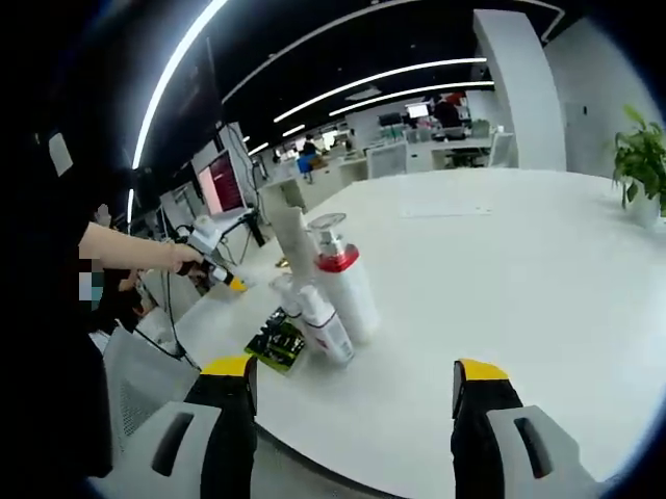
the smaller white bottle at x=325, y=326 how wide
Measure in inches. 1.3 inches.
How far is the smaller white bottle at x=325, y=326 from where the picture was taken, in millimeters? 214 millimeters.
